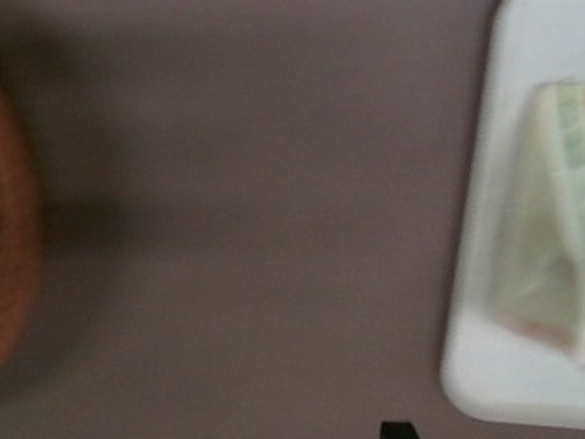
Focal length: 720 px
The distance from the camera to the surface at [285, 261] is 16.8 inches.
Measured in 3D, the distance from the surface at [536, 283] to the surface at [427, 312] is 2.6 inches.
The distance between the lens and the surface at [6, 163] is 14.0 inches.
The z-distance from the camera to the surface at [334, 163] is 16.0 inches.
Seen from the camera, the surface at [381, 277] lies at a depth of 16.9 inches.
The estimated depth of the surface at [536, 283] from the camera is 16.6 inches.
